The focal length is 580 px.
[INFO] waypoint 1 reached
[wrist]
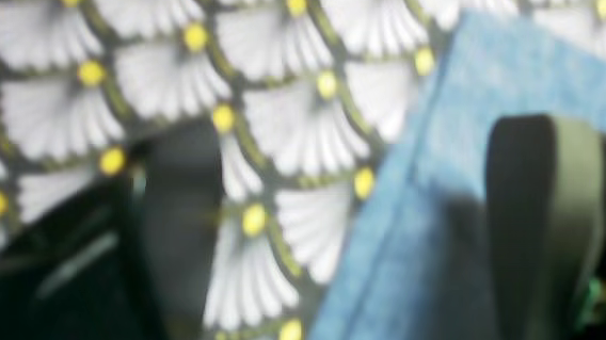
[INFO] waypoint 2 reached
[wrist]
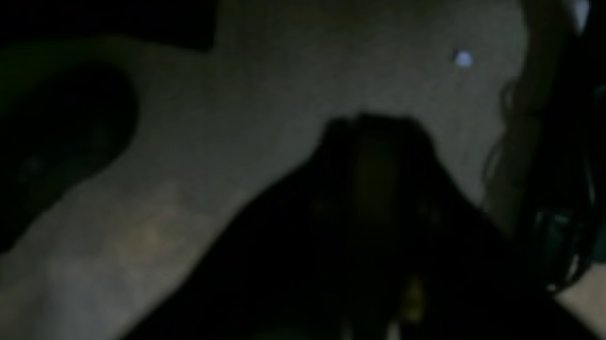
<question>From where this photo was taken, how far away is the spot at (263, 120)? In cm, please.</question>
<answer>32.5</answer>
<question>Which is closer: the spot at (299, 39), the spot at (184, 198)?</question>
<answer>spot at (299, 39)</answer>
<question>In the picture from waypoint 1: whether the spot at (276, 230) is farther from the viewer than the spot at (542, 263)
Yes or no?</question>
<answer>yes</answer>
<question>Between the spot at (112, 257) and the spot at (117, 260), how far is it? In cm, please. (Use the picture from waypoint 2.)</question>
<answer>0.3</answer>
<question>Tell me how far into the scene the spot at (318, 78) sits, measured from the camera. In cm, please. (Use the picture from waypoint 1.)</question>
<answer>15.1</answer>
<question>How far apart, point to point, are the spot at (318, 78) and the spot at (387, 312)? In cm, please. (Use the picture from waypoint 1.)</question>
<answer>6.2</answer>
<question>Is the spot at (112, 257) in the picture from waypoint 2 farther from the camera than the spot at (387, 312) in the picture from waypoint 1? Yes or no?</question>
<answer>yes</answer>
